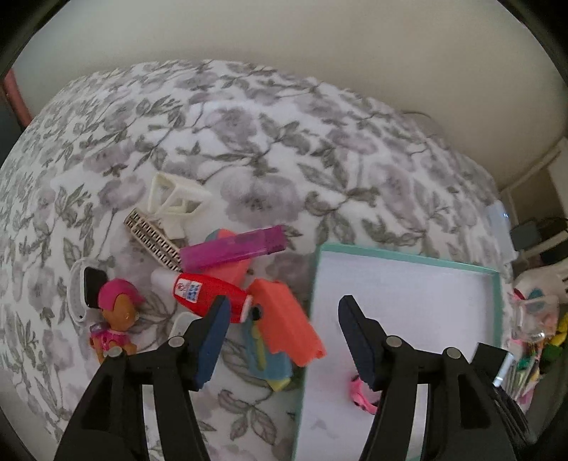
Question: Of the spot at pixel (409, 271) and the comb @ (153, 239), which lies nearer to the camera?
Answer: the comb @ (153, 239)

Question: Which has the larger distance to the camera, the flowered bedspread @ (266, 142) or the orange toy @ (288, 323)?
Answer: the flowered bedspread

Question: Roughly how much farther back than the doll @ (117, 319) is the spot at pixel (283, 212)? No need to be exact.
Answer: approx. 0.08 metres

Question: Are the camera and the red tube @ (206, 293) separated by more than 0.077 metres? (yes/no)
Answer: yes

Question: Give the depth of the purple tube @ (233, 248) relative to the camera. No need to be exact.
Answer: approx. 0.16 metres

Question: Need to know the nearer one: the spot at pixel (217, 152) or the spot at pixel (151, 234).
Answer: the spot at pixel (151, 234)

Question: Estimate depth: the spot at pixel (233, 154). No need to be exact.
Answer: approx. 0.22 metres

